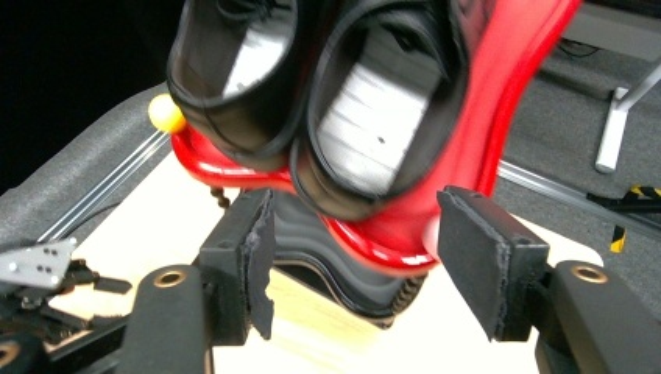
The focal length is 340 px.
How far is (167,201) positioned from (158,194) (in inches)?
1.09

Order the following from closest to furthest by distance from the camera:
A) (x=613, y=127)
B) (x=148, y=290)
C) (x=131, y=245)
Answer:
(x=148, y=290) < (x=131, y=245) < (x=613, y=127)

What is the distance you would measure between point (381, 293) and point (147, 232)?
436mm

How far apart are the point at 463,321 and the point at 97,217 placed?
0.703 meters

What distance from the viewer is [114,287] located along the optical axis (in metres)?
0.454

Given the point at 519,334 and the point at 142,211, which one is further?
the point at 142,211

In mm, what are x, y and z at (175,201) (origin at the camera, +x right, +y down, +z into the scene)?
(-293, 29, 641)

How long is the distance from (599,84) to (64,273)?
7.374ft

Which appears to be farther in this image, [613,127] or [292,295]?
[613,127]

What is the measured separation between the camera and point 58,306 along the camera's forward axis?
21.48 inches

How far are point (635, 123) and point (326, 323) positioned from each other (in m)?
1.891

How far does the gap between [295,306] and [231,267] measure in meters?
0.497

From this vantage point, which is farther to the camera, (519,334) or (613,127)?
(613,127)

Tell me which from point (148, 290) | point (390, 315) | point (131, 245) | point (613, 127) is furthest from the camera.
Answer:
point (613, 127)

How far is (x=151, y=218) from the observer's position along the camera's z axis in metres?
0.624

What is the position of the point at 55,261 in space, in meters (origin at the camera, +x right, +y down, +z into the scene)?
(-0.307, 0.083, 0.376)

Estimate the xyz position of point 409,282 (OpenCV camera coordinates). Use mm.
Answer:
(95, 115, 404)

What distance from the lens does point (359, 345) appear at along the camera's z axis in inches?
19.88

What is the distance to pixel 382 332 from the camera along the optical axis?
0.513 metres

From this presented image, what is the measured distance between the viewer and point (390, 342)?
50.6 cm

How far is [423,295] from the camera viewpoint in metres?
0.539

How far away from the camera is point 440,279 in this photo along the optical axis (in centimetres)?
55.0

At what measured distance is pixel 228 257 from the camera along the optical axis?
0.228 feet
